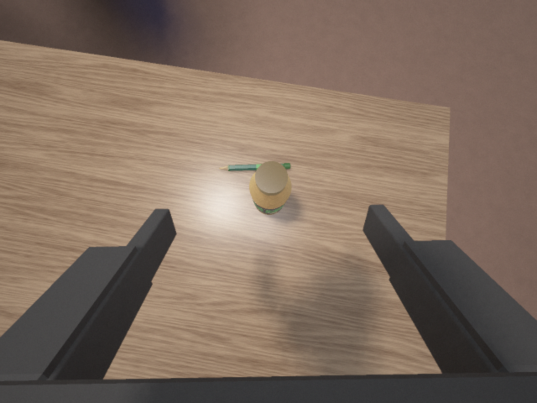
In which lateral direction, left or right, does the pencil sit relative to the gripper?
a. left b. right
-> a
Point <348, 287>: how do the jaws need to move on all three axes to get there?
a. left 115 mm, down 201 mm, forward 108 mm b. left 115 mm, up 201 mm, forward 108 mm c. right 115 mm, down 201 mm, forward 108 mm d. right 115 mm, up 201 mm, forward 108 mm
-> c
How far away does the pencil sit from the point where this was shot?
a. 662 mm b. 328 mm c. 1338 mm
-> b
